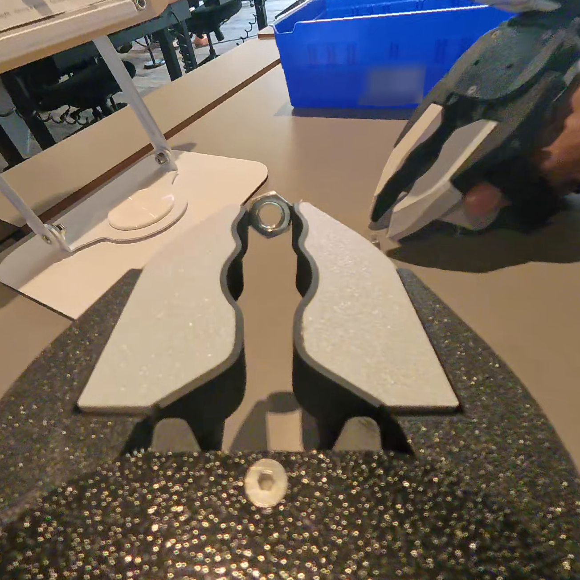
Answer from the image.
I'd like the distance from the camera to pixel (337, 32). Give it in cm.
36.0 cm

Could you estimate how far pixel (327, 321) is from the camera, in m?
0.081 m

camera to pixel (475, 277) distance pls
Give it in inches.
9.3 in

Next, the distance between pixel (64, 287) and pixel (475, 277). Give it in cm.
29.4 cm

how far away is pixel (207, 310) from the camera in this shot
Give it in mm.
82 mm

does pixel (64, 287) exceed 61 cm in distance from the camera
no

